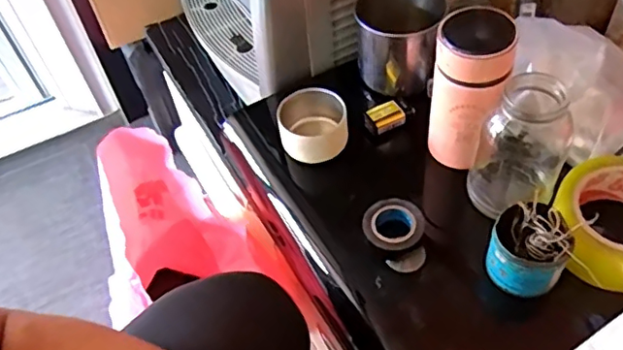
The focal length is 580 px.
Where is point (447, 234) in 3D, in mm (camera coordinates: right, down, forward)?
(146, 63, 610)

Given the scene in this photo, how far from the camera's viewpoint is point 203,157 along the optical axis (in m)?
1.09

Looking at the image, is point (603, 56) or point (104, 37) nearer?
point (603, 56)

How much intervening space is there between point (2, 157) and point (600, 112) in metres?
1.12

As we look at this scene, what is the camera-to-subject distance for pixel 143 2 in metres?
1.03

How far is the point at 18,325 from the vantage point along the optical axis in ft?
1.10

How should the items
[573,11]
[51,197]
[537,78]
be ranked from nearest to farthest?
1. [537,78]
2. [573,11]
3. [51,197]

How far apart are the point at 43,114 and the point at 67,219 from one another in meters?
0.24

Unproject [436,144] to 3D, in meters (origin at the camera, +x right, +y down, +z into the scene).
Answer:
(0.118, -0.028, 0.541)

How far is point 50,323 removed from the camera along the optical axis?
342mm

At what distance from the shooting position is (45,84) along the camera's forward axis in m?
1.14

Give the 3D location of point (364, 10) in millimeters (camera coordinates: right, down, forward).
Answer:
(54, -167, 586)

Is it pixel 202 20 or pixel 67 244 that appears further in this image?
pixel 67 244

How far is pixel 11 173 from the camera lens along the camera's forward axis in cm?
115.3

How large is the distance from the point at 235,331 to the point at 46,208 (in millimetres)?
809

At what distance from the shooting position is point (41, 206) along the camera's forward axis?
1.09 metres

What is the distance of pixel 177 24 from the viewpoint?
86.7cm

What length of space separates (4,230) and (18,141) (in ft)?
0.70

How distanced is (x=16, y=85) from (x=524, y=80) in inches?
41.69

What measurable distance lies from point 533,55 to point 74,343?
0.44 m

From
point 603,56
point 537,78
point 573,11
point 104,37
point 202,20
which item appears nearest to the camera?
point 537,78

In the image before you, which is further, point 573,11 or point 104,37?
point 104,37

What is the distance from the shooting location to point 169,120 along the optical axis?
1.03 m
